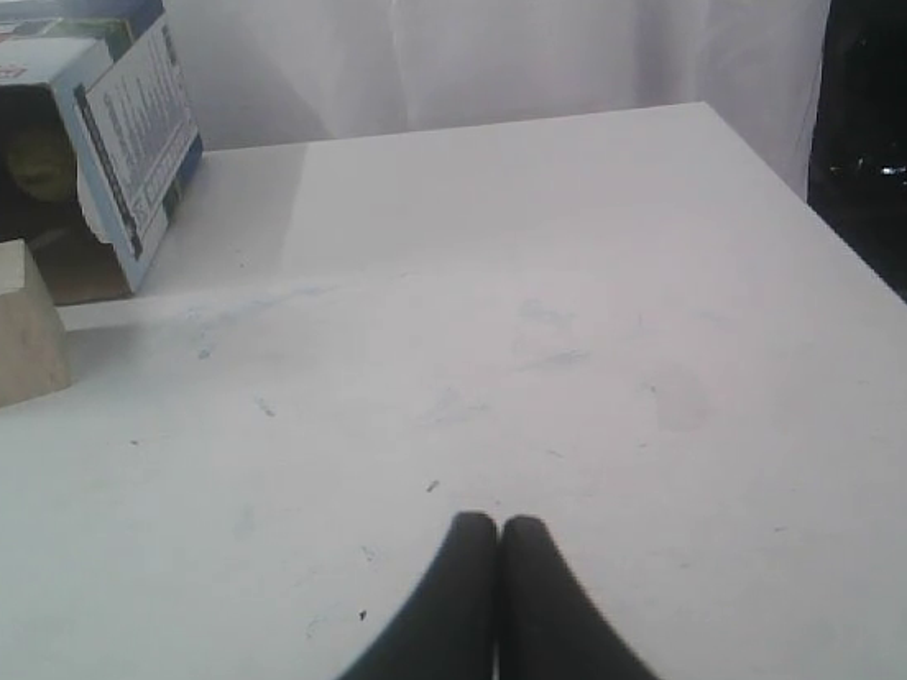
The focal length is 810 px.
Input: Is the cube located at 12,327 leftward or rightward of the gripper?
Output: left
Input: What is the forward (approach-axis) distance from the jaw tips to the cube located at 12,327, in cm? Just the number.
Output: 30.1
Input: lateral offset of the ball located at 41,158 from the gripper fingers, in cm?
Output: left 24.9
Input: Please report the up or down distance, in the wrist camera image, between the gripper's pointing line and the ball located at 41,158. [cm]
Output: up 1.6
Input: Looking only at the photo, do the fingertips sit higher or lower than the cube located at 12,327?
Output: lower
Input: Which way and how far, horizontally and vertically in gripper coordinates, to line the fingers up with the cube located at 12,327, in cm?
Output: left 24.7, down 6.2
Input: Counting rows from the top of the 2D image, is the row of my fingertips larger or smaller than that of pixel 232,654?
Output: smaller
